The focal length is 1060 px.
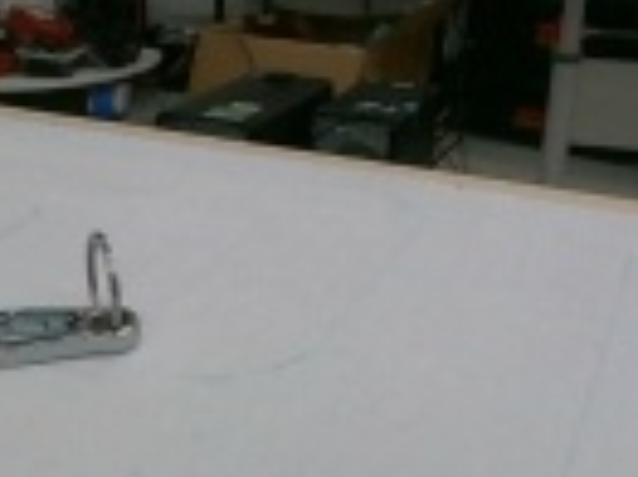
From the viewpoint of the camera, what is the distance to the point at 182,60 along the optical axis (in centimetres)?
329.3

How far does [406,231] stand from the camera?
392 mm

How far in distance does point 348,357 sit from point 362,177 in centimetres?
16.4

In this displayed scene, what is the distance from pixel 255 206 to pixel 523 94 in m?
2.667

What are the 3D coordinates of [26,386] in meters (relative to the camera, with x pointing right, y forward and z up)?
(-0.076, 0.266, -0.039)

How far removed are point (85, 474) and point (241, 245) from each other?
0.149 m

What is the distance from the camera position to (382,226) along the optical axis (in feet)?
1.294

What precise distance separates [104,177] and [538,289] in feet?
0.600

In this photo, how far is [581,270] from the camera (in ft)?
1.195

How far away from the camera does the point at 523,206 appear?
16.57 inches

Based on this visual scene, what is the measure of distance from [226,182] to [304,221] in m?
0.053

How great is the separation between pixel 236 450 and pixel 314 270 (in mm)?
113

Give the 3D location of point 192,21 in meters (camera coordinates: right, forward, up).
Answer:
(-0.428, 3.498, 0.723)

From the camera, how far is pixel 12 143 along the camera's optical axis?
0.475 meters

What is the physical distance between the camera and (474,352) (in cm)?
30.3

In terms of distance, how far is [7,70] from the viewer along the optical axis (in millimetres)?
2932

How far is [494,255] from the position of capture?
372 millimetres

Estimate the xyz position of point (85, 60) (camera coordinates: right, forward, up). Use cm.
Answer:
(-69.6, 306.8, 52.9)
